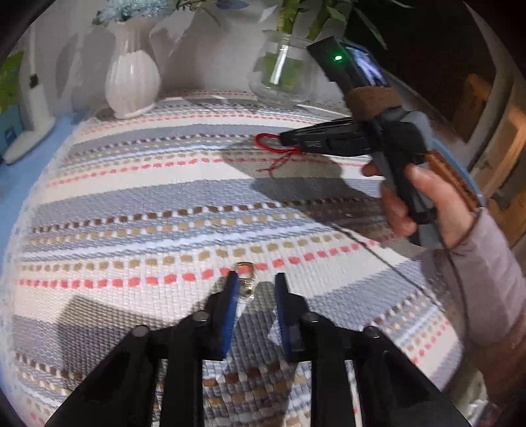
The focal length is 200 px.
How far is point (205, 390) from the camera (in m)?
0.083
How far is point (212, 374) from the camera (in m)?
0.091
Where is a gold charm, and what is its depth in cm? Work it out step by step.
Location: (245, 279)
Edges: (244, 261), (248, 297)
Apparent size = √((248 - 244)² + (297 - 261)²) = 36 px
True size ≈ 2.5 cm
Depth = focal length × true size / apparent size = 200 × 2.5 / 36 = 13.9 cm
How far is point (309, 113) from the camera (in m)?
0.368
